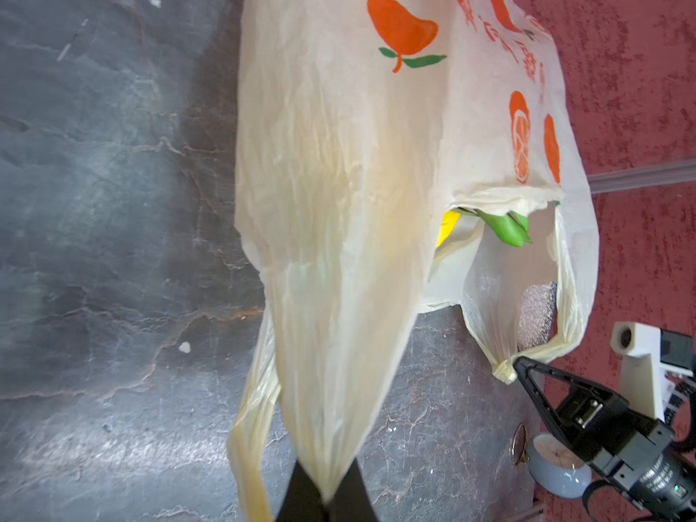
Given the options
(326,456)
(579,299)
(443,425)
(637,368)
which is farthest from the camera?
(443,425)

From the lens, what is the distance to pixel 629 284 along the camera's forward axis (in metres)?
0.72

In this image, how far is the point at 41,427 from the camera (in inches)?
4.76

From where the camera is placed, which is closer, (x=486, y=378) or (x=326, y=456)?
(x=326, y=456)

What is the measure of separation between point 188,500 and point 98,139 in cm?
19.3

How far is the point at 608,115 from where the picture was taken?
64.2 centimetres

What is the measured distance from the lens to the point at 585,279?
0.964ft

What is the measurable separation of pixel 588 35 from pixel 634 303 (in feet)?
1.74

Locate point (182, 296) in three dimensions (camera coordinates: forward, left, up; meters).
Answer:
(0.162, 0.097, -0.019)

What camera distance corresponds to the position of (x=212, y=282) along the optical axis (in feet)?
0.57

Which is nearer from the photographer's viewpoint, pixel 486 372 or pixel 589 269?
pixel 589 269

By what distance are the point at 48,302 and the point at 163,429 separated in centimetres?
8.5

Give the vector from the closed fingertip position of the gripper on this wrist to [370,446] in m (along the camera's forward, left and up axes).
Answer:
(0.183, -0.028, -0.113)

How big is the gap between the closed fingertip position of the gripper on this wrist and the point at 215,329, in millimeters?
111

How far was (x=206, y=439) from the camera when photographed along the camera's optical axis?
0.566ft

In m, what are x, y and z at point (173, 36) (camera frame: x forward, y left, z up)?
(0.159, 0.100, 0.120)

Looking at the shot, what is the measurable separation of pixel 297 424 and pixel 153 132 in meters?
0.16

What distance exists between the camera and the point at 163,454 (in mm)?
156

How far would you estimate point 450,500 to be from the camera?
1.274 ft

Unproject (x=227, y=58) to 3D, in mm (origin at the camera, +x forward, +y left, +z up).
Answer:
(181, 78, 121)

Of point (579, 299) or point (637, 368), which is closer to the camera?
point (579, 299)

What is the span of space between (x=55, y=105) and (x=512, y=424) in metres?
0.69

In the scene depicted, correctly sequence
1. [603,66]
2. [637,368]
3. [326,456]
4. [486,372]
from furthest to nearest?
[603,66], [486,372], [637,368], [326,456]

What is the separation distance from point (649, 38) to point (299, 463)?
75.2cm

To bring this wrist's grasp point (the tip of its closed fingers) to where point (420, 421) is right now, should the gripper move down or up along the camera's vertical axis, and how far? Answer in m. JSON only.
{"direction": "down", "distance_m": 0.120}

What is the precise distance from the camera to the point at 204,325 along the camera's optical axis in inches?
6.74

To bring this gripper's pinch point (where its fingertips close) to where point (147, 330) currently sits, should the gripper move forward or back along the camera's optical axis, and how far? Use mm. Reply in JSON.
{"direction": "forward", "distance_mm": 55}
